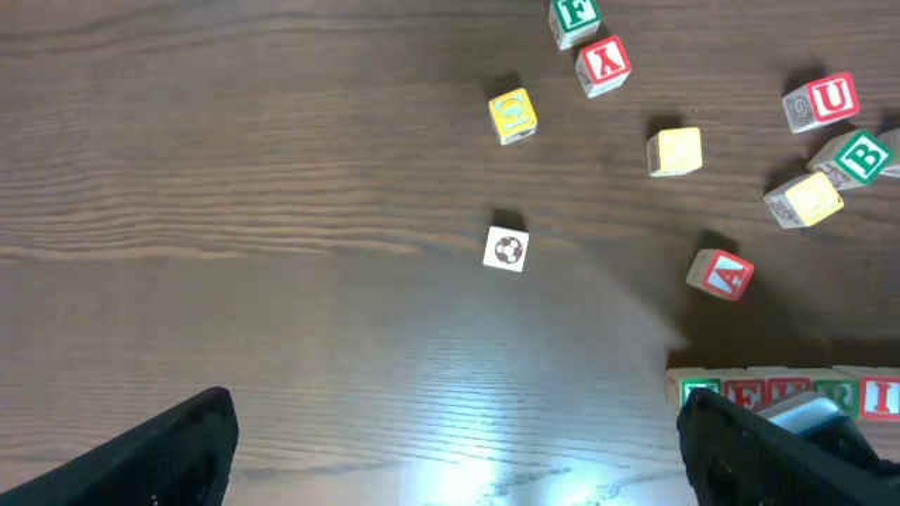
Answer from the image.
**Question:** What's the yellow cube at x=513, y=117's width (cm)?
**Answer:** 3.1 centimetres

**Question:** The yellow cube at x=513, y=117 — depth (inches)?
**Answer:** 13.8 inches

